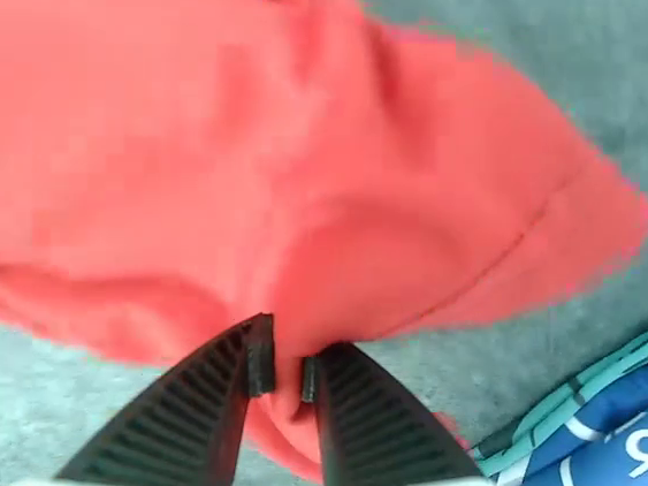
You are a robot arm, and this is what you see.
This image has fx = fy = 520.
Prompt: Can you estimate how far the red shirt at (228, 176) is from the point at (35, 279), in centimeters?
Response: 8.1

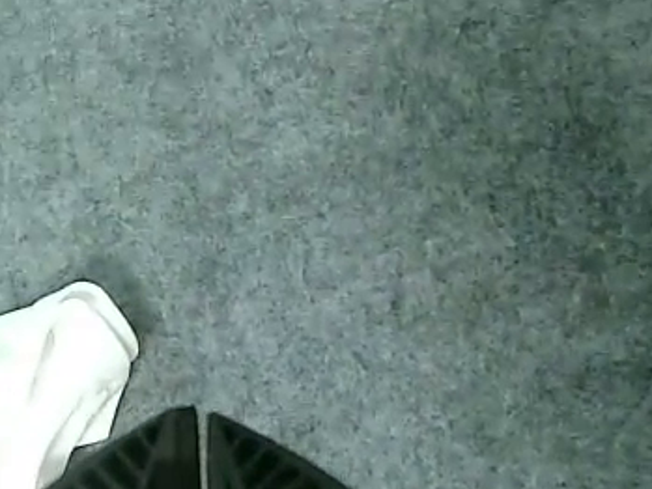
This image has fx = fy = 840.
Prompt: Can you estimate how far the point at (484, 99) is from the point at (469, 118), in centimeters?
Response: 0.8

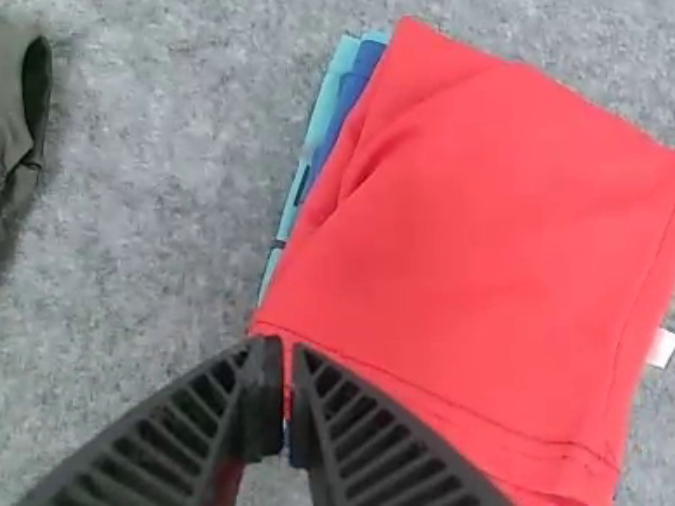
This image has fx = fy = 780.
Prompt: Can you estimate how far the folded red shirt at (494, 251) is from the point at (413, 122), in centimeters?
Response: 5.8

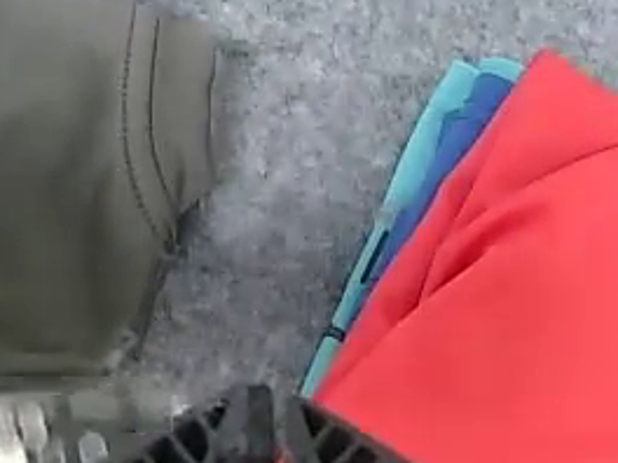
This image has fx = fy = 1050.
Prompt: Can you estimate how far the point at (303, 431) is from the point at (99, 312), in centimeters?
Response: 19.8

